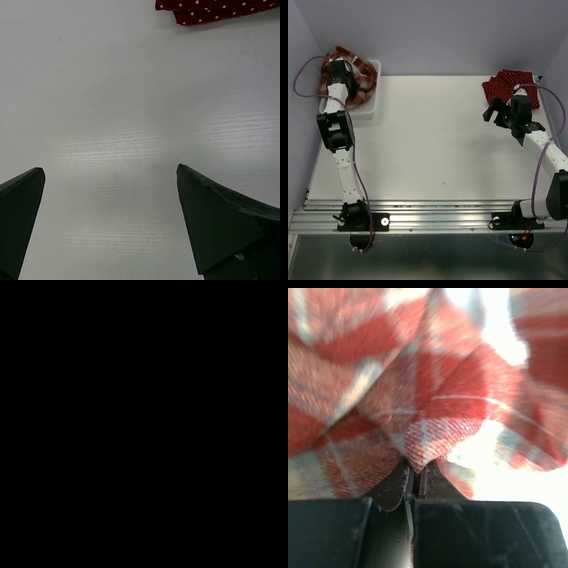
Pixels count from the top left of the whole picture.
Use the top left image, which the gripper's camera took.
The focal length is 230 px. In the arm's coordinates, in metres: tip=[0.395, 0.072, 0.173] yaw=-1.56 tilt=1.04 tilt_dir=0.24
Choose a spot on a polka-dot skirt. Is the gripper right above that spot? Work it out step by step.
Polka-dot skirt: at (216, 10)
Spot straight below the gripper: (155, 170)
Gap right in the image ≈ 0.078 m
Gap up in the image ≈ 0.166 m
Image right, in the arm's axes = (cos(yaw), sin(yaw)) = (cos(-1.56), sin(-1.56)) = (0.011, -1.000)
Image up, in the arm's axes = (-sin(yaw), cos(yaw)) = (1.000, 0.011)
Move = gap right · image right + gap up · image up = 0.078 · (0.011, -1.000) + 0.166 · (1.000, 0.011) = (0.167, -0.076) m
Goal = tip + move = (0.395, 0.072) + (0.167, -0.076) = (0.562, -0.004) m
Distance to move = √(0.167² + (-0.076)²) = 0.183 m
Lined up (within 0.02 m)? 0.183 ≥ 0.02, so no
